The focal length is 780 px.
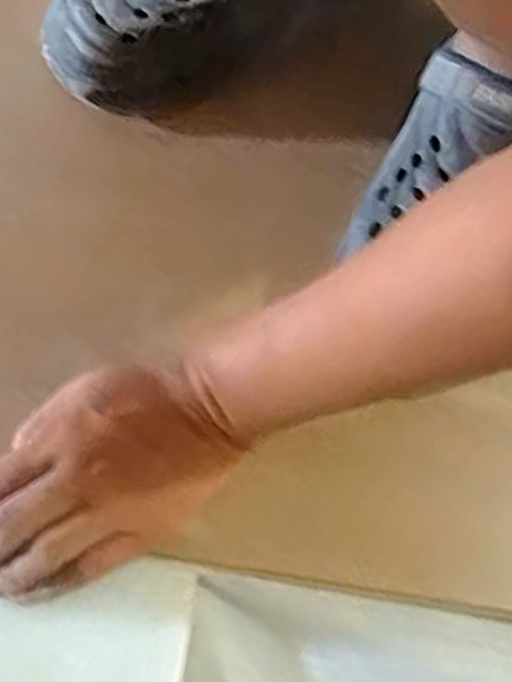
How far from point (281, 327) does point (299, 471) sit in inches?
4.50

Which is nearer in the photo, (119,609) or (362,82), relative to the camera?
(119,609)

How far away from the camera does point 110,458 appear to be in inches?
14.72

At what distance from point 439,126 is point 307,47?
5.35 inches

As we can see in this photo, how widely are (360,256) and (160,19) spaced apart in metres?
0.241

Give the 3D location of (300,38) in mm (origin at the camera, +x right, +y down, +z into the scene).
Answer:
(30, -211, 545)

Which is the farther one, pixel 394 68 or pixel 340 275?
pixel 394 68

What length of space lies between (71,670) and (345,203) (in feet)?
1.098

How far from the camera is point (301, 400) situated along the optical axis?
0.368 meters

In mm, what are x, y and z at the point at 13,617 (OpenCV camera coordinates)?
(-120, 137, 381)

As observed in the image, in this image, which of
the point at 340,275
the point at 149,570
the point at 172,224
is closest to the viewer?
the point at 340,275

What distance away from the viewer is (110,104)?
20.65 inches

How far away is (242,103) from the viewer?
1.795 feet

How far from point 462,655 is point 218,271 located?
10.25 inches

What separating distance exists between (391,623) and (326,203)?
0.268 meters

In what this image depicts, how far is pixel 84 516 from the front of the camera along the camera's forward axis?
36.4cm

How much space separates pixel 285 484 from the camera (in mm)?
449

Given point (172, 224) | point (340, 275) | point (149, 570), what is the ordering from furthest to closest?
point (172, 224) > point (149, 570) > point (340, 275)

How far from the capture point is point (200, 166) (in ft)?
1.758

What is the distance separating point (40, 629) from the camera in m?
0.382

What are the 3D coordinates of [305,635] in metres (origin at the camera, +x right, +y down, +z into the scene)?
(0.025, 0.152, 0.413)

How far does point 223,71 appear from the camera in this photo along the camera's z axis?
1.785 ft
